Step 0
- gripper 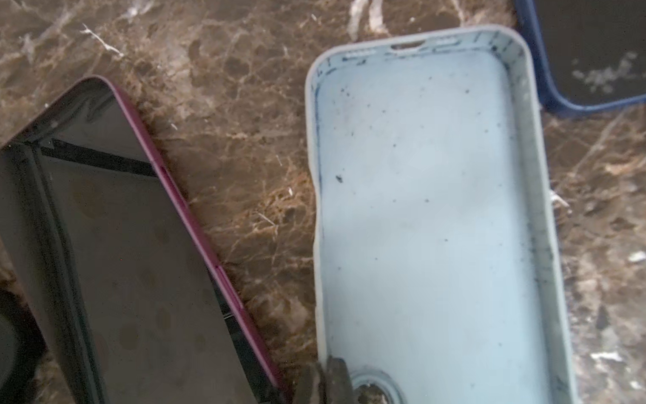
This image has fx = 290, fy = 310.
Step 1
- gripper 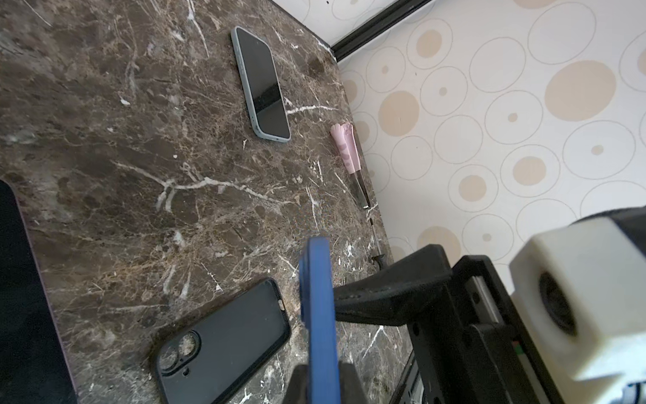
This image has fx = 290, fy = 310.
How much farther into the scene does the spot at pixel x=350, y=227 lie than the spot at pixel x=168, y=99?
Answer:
My estimate is 25.8cm.
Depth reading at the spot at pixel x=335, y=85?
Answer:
It's 68.0cm away.
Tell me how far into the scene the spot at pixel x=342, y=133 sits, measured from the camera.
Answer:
57.5cm, roughly.
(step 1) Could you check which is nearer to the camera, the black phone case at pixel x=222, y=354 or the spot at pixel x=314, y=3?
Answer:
The black phone case at pixel x=222, y=354 is closer to the camera.
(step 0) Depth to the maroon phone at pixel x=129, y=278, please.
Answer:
I'd estimate 10.5cm.
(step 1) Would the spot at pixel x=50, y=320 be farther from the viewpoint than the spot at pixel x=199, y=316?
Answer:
No.
